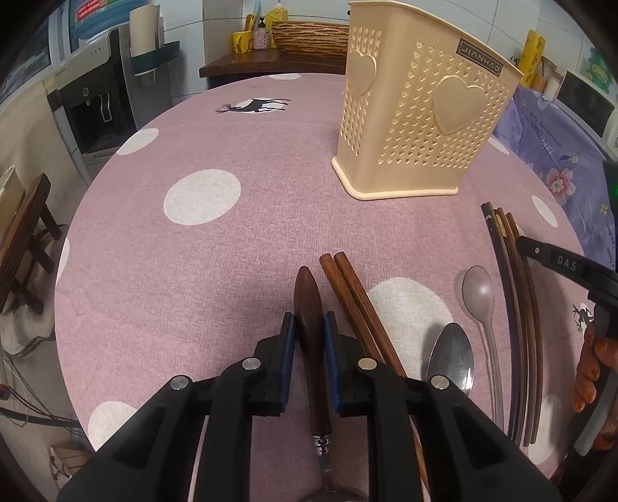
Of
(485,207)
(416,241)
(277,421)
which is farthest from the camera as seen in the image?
(485,207)

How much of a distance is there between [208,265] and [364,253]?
0.105 metres

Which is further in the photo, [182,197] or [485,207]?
[485,207]

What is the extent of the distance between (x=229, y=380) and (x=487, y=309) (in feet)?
0.545

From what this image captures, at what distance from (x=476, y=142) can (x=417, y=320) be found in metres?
0.163

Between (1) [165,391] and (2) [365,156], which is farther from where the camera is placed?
(2) [365,156]

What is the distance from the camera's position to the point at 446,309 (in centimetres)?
14.0

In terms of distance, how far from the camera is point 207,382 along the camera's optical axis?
71 mm

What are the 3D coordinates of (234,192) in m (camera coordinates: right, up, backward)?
(-0.062, 0.055, -0.183)

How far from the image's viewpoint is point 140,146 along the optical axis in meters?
0.228

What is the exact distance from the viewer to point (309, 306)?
0.405 feet

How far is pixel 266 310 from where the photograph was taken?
0.133 m

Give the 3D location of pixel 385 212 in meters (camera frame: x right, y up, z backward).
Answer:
(0.062, 0.038, -0.183)

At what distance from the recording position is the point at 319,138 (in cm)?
24.0

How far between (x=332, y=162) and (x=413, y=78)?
11.8cm

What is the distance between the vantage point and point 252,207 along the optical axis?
174 mm

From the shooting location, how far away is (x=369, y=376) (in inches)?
2.82

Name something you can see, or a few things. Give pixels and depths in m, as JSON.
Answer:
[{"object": "worktop", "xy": [232, 251], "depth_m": 0.152}, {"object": "caddy", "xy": [417, 100], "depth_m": 0.114}, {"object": "wooden-handled spoon", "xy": [308, 305], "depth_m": 0.123}]
